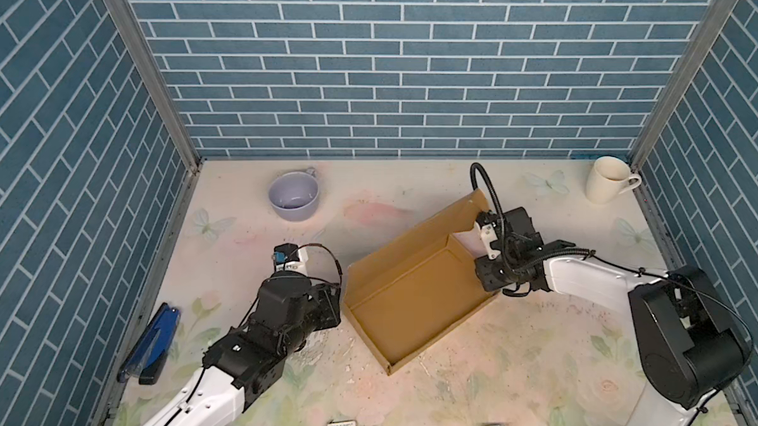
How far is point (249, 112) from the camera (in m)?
1.168
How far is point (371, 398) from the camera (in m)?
0.851
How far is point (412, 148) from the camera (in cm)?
126.3
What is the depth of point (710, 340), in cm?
51.1
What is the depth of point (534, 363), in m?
0.891
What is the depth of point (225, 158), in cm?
127.1
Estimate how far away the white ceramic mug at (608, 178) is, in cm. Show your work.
Opposite edges: (586, 190), (629, 166)
Real size ~ 11.9 cm
Apparent size = sqrt((629 - 586)**2 + (190 - 166)**2) = 49 px
Focal length ~ 470 px
Depth = focal length * real size / apparent size = 470 * 11.9 / 49 = 114.1 cm
